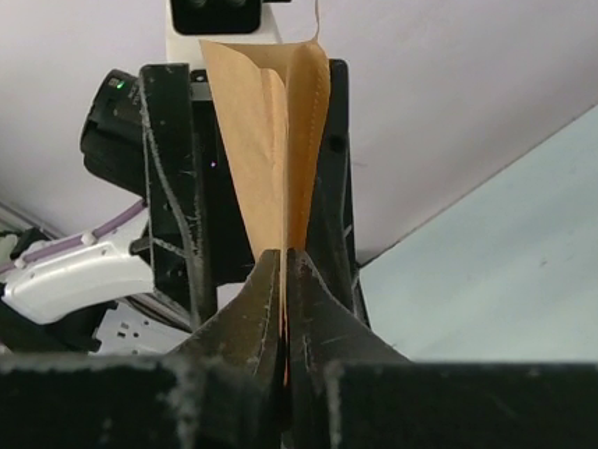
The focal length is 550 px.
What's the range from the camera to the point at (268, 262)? About 129 mm.
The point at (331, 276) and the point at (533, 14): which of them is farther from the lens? The point at (533, 14).
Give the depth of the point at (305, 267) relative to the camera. About 126 mm.
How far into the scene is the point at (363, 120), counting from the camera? About 761 mm.
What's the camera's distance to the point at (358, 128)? About 769 mm.
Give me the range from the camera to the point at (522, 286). About 632 mm.
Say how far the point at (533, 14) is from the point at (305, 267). About 686 mm.
